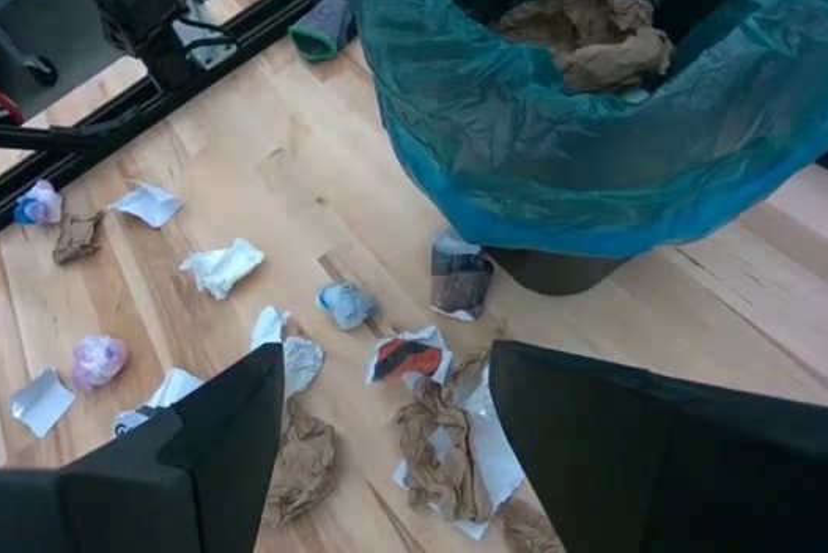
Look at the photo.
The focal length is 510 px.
Width of the white paper scrap at (41, 402) greater than 3 centimetres? Yes or no?
Yes
camera to the white paper scrap at (41, 402) distance pls
Measure in cm.
49.4 centimetres
